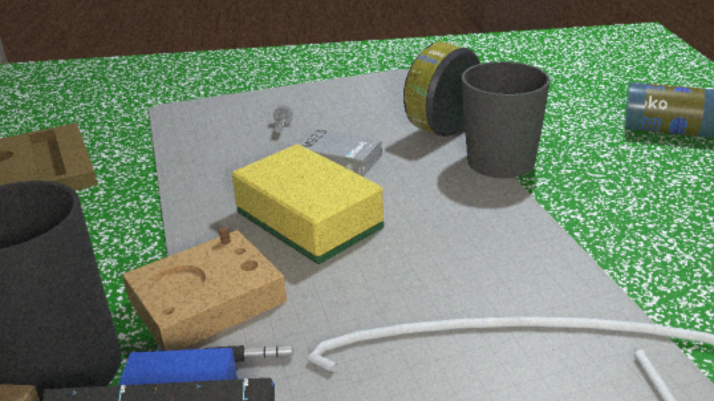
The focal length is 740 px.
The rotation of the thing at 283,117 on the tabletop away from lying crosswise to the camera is 87 degrees.
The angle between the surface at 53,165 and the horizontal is 0 degrees.
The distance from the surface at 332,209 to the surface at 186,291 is 11.3cm.
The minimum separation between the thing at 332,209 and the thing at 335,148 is 2.5cm.
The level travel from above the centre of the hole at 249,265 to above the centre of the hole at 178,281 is 4.6cm.
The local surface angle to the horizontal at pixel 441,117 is 89 degrees.
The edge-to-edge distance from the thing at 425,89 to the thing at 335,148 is 3.9cm.
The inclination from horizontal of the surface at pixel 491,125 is 85 degrees.
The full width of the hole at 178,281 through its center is 3.4cm.
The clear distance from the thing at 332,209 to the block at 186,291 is 2.9cm.
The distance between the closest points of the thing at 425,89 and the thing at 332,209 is 11.3cm.
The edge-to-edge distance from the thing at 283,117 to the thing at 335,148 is 3.6cm.
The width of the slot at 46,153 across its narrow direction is 2.1cm.
